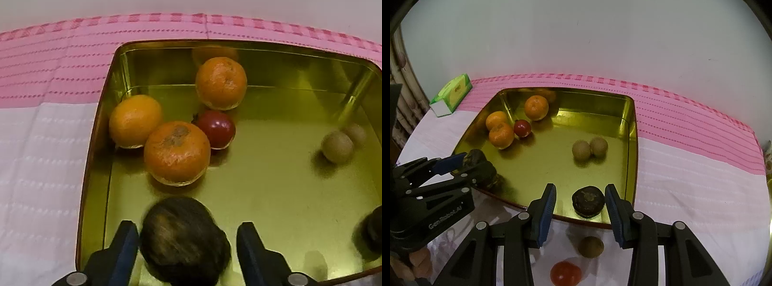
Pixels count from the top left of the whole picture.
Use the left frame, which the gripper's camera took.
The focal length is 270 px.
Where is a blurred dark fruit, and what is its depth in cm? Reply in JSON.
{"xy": [184, 249], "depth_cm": 10.2}
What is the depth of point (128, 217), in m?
0.166
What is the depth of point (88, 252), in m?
0.117
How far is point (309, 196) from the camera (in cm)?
17.8
